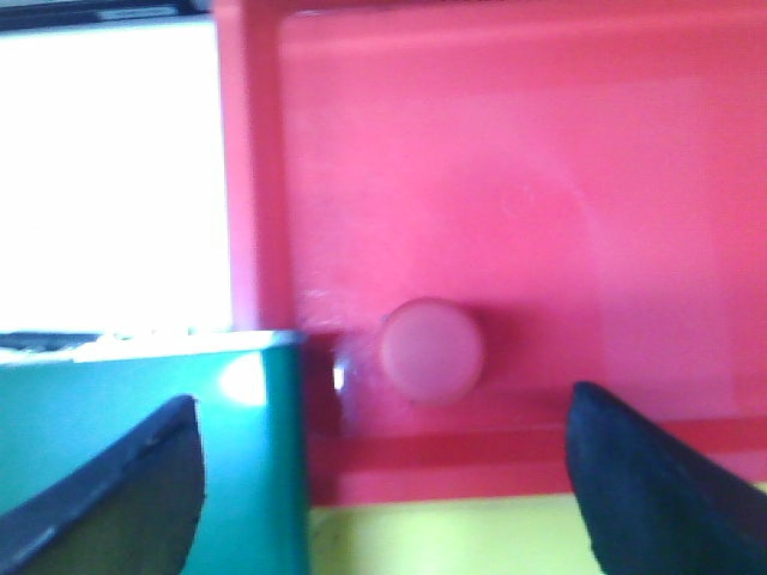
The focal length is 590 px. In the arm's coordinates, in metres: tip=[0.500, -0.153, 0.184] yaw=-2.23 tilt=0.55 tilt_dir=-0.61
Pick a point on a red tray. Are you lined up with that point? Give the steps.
Red tray: at (542, 164)
Spot straight below the gripper: (403, 408)
Offset right in the image ≈ 0.072 m
Offset up in the image ≈ 0.115 m
Image right, in the arm's axes = (cos(yaw), sin(yaw)) = (cos(-2.23), sin(-2.23)) = (-0.612, -0.790)
Image up, in the arm's axes = (-sin(yaw), cos(yaw)) = (0.790, -0.612)
Move = offset right × image right + offset up × image up = 0.072 × (-0.612, -0.790) + 0.115 × (0.790, -0.612) = (0.047, -0.127) m
New position = tip + move = (0.500, -0.153) + (0.047, -0.127) = (0.547, -0.280) m
Length of the move = √(0.047² + (-0.127)²) = 0.135 m
Lined up (within 0.02 m)? 0.135 ≥ 0.02, so no
